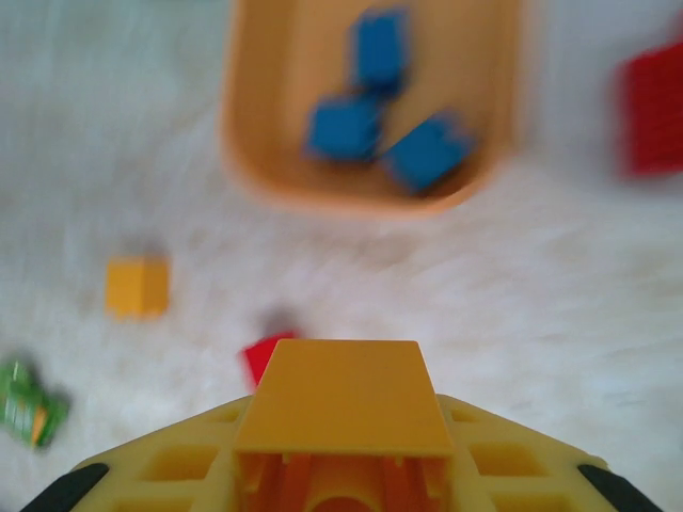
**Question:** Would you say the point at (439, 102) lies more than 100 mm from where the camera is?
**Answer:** Yes

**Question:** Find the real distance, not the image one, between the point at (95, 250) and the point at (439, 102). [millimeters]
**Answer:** About 295 mm

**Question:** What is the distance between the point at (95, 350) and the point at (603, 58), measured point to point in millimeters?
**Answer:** About 422 mm

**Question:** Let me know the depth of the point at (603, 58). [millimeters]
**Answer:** About 252 mm

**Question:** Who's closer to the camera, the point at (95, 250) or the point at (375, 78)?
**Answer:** The point at (375, 78)

